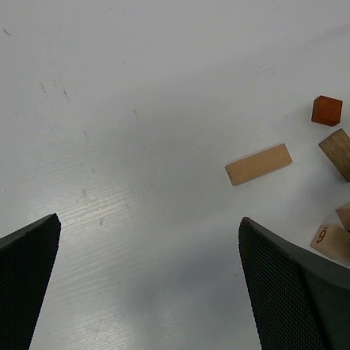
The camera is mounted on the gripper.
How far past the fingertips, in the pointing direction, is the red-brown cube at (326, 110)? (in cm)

22.8

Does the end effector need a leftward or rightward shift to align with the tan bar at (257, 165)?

right

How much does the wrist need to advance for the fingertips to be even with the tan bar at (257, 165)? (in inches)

6.5

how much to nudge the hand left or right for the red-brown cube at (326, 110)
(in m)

0.206 right

